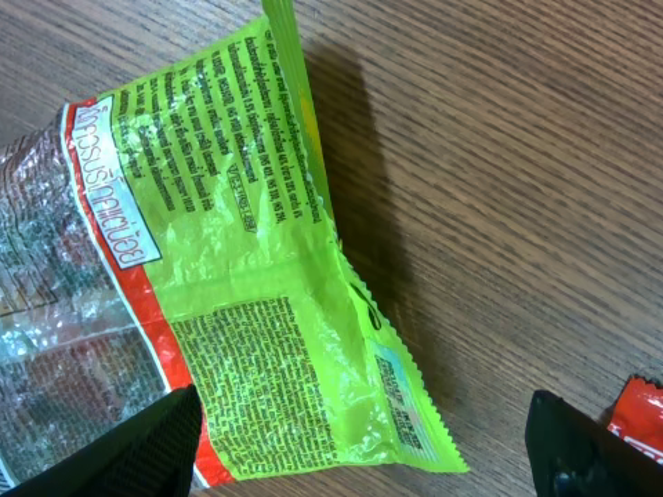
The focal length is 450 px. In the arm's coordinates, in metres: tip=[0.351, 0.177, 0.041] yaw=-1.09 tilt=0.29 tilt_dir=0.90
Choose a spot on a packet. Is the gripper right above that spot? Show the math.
Packet: pixel (138, 269)
Where the gripper would land: (376, 353)
Error right in the image ≈ -0.067 m
Error up in the image ≈ 0.023 m
Image right, in the arm's axes = (cos(yaw), sin(yaw)) = (cos(-1.09), sin(-1.09)) = (0.462, -0.887)
Image up, in the arm's axes = (-sin(yaw), cos(yaw)) = (0.887, 0.462)
Move = error right * image right + error up * image up = -0.067 * (0.462, -0.887) + 0.023 * (0.887, 0.462) = (-0.011, 0.070) m
Goal = tip + move = (0.351, 0.177) + (-0.011, 0.070) = (0.340, 0.247) m
Length of the move = sqrt((-0.011)^2 + 0.070^2) = 0.071 m
Lined up (within 0.02 m)? 0.071 >= 0.02, so no
